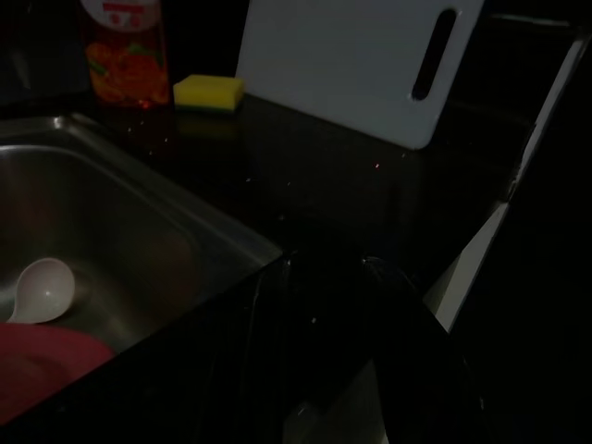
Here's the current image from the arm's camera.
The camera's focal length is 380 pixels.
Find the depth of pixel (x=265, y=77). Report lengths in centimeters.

About 49.8 centimeters.

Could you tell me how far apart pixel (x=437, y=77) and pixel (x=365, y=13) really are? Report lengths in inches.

About 4.3 inches.

